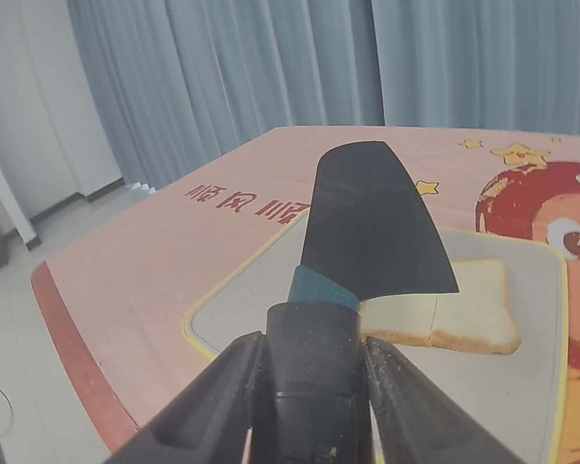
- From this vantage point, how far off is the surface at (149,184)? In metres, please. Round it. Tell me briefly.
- That's 2.7 meters.
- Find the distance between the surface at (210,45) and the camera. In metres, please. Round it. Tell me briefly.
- About 1.3 meters from the camera.
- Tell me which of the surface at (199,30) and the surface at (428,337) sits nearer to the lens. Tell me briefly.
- The nearer one is the surface at (428,337).
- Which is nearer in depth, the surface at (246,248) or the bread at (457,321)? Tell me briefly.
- The bread at (457,321) is the nearer one.
